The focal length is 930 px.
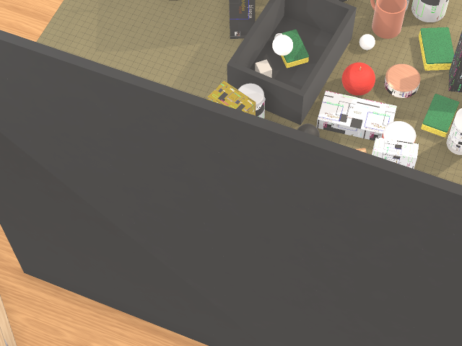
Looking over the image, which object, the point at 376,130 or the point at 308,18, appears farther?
the point at 308,18

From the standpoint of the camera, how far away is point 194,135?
1.746 m

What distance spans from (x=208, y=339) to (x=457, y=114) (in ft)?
3.328

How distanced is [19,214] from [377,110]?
973 millimetres

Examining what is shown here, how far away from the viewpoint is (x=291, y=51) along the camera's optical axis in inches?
91.78

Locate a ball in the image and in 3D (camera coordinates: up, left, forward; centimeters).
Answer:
(367, 42), at (32.8, -34.1, 233.7)

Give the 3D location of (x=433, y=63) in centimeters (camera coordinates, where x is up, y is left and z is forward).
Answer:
(27.2, -50.0, 230.5)

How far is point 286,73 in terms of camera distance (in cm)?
233.0

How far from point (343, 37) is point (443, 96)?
28.3cm

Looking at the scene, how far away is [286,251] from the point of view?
2005 mm

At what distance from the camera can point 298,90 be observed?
2.160 m

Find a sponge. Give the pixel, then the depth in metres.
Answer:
(439, 115), 2.230 metres

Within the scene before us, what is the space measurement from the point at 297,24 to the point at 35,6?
1.347m

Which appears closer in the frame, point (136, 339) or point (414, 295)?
point (414, 295)

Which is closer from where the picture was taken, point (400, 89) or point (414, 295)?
point (414, 295)

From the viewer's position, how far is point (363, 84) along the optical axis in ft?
7.352

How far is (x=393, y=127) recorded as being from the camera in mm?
2117

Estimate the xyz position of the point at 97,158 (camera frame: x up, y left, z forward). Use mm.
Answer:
(32, 286, 1993)

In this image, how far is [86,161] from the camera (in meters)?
2.030
